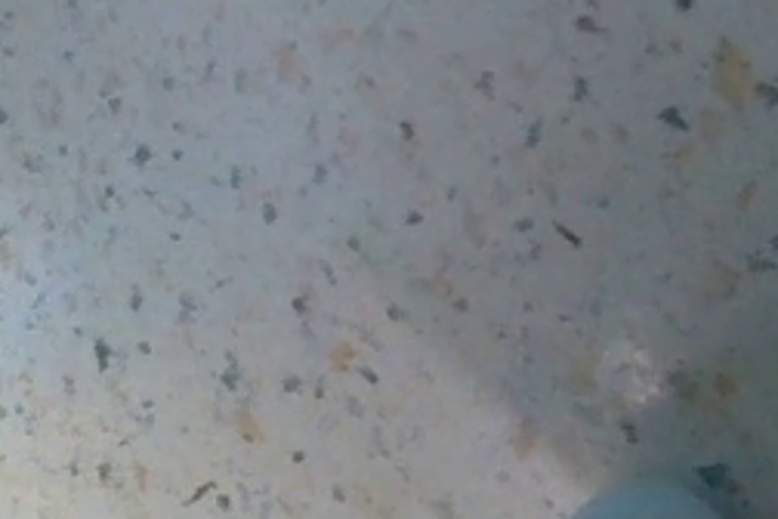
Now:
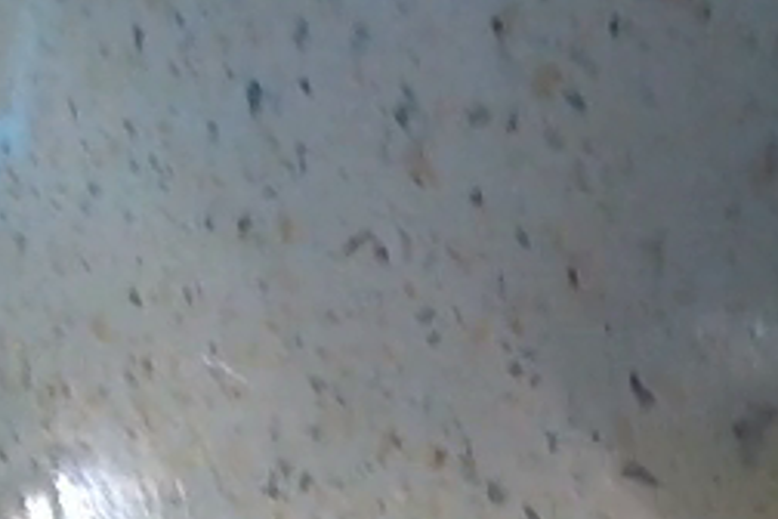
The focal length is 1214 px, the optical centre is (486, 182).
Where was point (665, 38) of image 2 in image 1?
[434, 324]
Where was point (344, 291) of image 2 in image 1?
out of view
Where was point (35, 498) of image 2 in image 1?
out of view
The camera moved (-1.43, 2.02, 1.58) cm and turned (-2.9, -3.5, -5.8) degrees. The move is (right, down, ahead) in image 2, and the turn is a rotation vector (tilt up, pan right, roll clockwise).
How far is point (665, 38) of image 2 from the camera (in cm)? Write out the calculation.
In image 1: (434, 324)
Lens distortion: small
Without the rotation = (434, 324) rotated by (2.9, 3.5, 5.8) degrees = (497, 260)
Parallax in y = 260 - 38 = 222 px
Pixels from centre = 260 - 182 = 78 px
Depth = (focal length · move down - pixels from centre · move ahead) / parallax = (1214 · 2.02 - 78 · 1.58) / 222 = (2452.28 - 123.24) / 222 = 2329.04 / 222 = 10.5 cm
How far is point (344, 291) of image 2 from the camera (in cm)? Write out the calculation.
In image 1: out of view, so can't triangulate
Depth ≈ 13.7 cm
